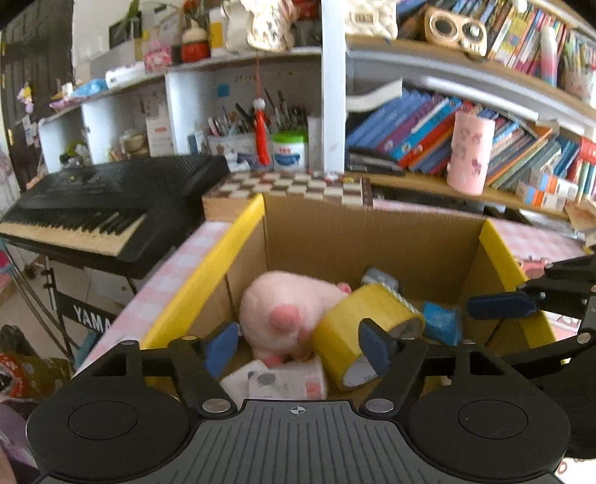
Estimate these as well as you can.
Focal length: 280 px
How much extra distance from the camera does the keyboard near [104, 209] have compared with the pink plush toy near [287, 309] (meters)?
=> Approx. 0.290m.
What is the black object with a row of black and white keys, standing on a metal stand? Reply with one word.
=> Keyboard
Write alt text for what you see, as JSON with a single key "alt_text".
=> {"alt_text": "A gripper in front of an open box holding a pink plush toy and a roll of yellow tape, with cluttered shelves behind."}
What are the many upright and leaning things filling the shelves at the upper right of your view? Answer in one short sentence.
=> They are mostly books.
